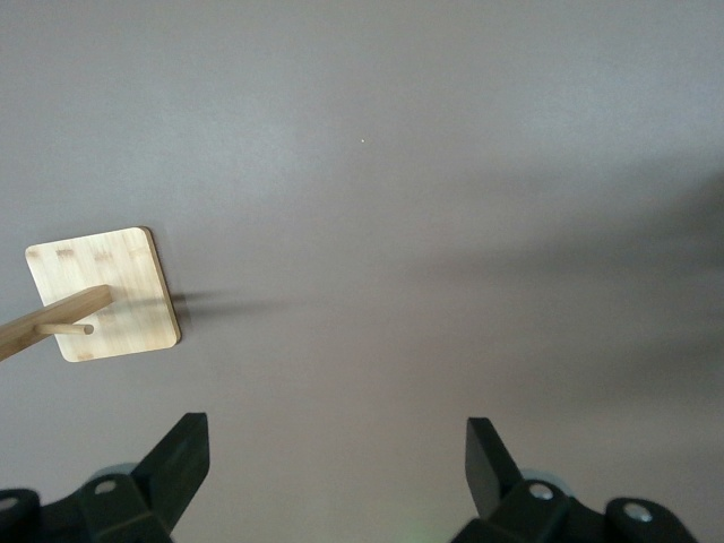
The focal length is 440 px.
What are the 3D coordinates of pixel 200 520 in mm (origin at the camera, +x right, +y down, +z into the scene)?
(-246, 365, 649)

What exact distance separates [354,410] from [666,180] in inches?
18.92

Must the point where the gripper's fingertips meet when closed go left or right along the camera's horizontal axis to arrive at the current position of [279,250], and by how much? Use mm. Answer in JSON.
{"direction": "left", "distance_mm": 95}

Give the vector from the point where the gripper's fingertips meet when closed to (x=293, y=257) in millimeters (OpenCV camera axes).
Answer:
(-79, -86, 380)

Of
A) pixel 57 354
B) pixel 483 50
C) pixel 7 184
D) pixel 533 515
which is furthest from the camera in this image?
pixel 57 354

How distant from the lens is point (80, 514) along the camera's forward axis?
0.326 ft

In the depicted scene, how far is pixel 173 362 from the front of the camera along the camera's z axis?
584mm

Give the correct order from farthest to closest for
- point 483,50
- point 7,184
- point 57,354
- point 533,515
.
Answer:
point 57,354 > point 7,184 > point 483,50 > point 533,515

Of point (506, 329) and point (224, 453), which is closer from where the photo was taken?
point (506, 329)

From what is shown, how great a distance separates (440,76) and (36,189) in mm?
501

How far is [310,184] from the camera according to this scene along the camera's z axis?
1.713 feet

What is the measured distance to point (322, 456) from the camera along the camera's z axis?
615mm

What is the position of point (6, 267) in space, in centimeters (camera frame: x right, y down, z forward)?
(-45.9, -1.1, 55.5)

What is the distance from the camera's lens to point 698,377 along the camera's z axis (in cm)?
57.4

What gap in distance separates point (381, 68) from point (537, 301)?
1.106ft

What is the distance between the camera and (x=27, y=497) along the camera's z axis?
0.11 meters

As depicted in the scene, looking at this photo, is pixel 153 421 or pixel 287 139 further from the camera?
pixel 153 421

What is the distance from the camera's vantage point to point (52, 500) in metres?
0.64

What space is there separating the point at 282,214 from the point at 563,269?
0.35 metres

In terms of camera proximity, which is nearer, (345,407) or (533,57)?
(533,57)

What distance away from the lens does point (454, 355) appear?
573 mm

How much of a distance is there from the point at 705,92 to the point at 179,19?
0.59m

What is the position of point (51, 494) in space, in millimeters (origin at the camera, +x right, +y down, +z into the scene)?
(-463, 322, 641)

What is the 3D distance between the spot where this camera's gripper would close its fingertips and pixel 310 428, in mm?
469

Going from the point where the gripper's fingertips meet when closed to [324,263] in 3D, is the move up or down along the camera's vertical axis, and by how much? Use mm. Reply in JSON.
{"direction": "up", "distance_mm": 79}

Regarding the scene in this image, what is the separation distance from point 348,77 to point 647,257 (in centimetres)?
42.0

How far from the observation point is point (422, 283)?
549 millimetres
